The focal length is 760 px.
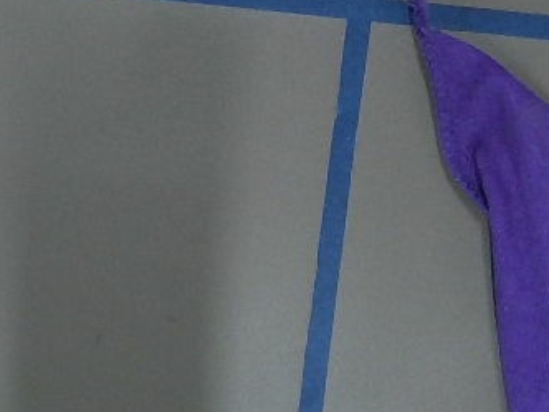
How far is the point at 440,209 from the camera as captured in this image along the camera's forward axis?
0.32m

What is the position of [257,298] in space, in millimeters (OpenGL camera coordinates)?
(-7, -39, -325)

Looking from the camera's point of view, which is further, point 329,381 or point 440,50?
point 329,381

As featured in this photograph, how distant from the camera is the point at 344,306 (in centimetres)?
32.5

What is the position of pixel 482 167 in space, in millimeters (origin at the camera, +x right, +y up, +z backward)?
(83, 16, -311)

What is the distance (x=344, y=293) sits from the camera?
324 mm

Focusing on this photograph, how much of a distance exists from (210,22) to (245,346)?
137 millimetres

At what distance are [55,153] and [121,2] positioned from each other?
6.9cm

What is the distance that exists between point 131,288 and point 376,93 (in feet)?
0.43

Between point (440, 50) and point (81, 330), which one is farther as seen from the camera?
point (81, 330)

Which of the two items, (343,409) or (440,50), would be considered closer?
(440,50)

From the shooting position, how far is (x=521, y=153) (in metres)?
0.31

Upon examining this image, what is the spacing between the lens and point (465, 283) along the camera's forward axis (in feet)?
1.06

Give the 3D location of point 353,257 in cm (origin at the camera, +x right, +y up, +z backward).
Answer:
(3.3, -2.1, -32.3)

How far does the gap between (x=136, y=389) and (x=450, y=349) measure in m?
0.13

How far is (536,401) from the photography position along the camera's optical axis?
32.1 cm

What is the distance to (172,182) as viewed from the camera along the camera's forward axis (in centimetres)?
32.0

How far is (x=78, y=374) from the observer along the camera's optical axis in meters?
0.33

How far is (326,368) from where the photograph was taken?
0.33 m

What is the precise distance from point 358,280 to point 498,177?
0.07 meters

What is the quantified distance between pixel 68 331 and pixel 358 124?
151mm
